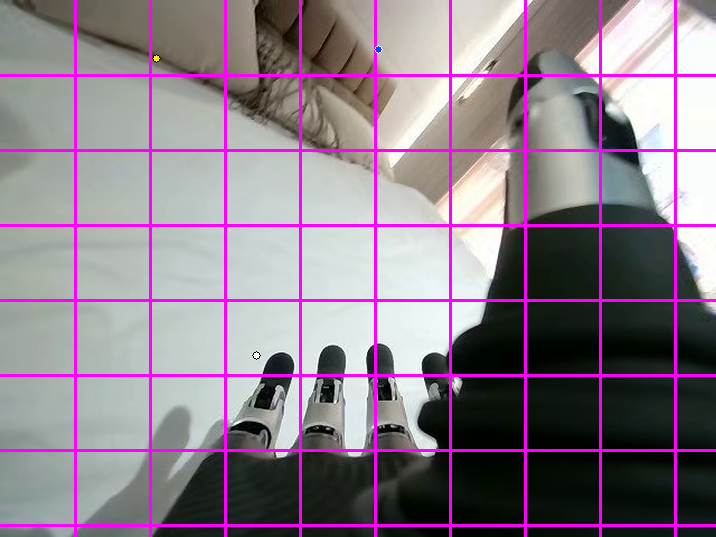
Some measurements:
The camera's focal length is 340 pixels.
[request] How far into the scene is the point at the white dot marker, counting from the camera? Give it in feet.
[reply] Around 1.0 feet
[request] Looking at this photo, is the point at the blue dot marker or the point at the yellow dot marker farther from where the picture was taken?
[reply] The point at the blue dot marker
